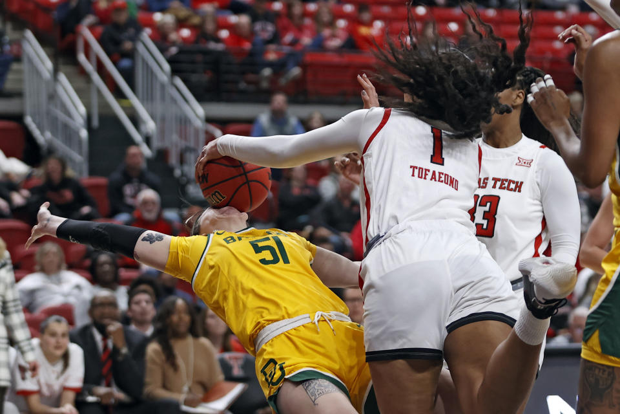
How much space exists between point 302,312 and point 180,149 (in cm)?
1536

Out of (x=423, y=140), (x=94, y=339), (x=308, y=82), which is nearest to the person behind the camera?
(x=423, y=140)

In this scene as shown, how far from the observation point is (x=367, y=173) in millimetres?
6219

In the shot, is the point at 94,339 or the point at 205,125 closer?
the point at 94,339

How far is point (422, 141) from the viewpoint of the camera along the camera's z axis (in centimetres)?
620

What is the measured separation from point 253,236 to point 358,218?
1238 centimetres

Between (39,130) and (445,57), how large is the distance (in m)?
17.4

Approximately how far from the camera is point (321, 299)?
7.01 meters

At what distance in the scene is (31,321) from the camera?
48.2 ft

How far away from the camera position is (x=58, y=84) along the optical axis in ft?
71.8

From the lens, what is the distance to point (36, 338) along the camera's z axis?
43.9 ft

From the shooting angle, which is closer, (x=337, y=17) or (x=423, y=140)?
(x=423, y=140)

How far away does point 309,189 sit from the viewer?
65.9 ft

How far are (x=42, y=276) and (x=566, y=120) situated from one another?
10476 millimetres

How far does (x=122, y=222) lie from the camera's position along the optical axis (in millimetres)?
17812

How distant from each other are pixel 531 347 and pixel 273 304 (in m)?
1.66

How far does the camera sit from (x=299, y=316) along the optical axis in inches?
266

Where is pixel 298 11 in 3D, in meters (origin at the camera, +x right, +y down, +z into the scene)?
(-0.19, -3.24, 27.61)

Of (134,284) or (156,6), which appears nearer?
(134,284)

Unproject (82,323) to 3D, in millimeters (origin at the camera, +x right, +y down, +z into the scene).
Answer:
(-2024, 1039, 14812)

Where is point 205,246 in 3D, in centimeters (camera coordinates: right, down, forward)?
(-44, 17, 702)

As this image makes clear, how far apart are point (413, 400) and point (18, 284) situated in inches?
412

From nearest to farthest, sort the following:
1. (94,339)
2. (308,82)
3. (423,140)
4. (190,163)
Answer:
1. (423,140)
2. (94,339)
3. (190,163)
4. (308,82)
